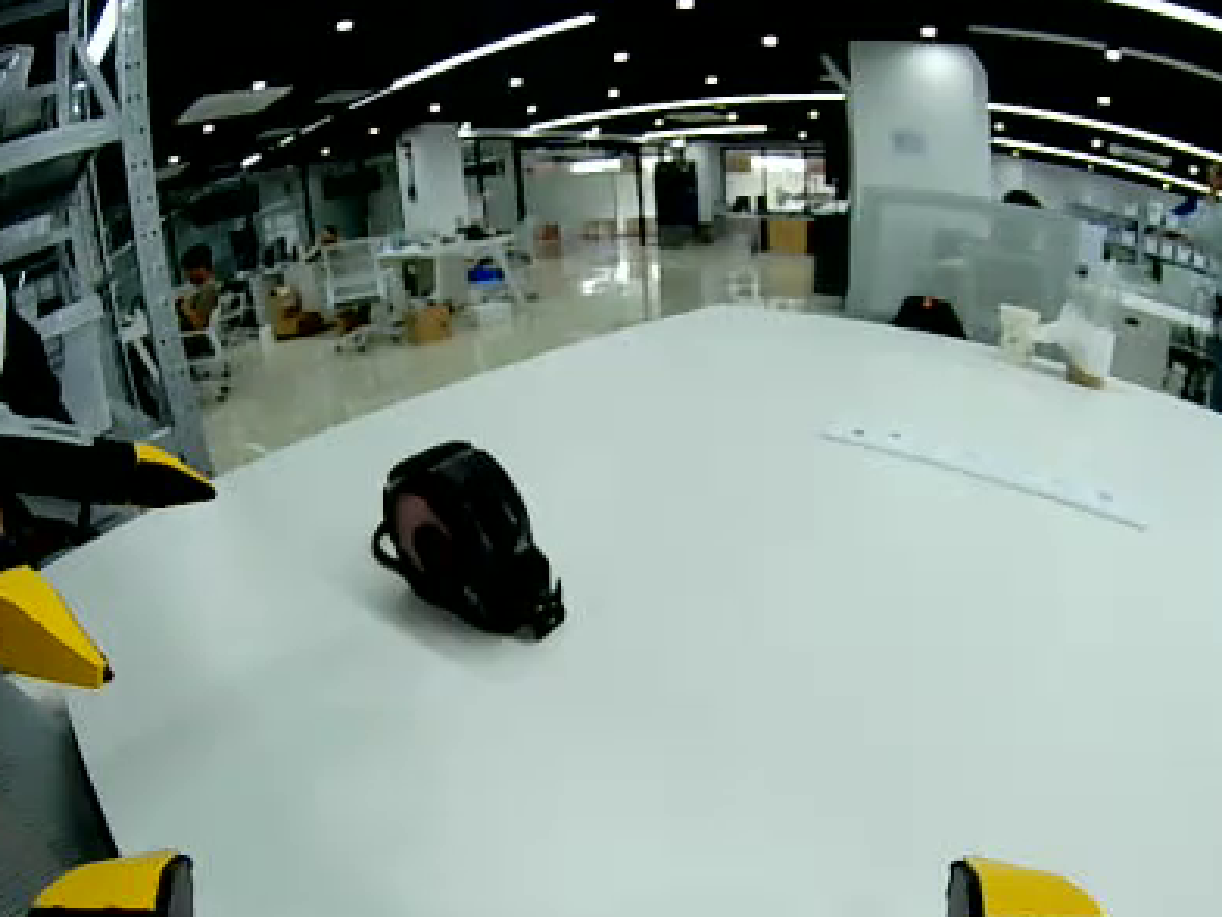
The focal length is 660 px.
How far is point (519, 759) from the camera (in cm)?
25.7
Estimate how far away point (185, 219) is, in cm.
467.9
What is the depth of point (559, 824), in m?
0.227
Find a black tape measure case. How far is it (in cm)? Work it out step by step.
Location: (450, 534)
Endpoints: (413, 456), (500, 632)
Span in pixels = √((500 − 413)² + (632 − 456)²) = 196 px
Real span ≈ 9.9 cm
Distance = focal length × real span / span in pixels = 660 × 9.9 / 196 = 33.3 cm
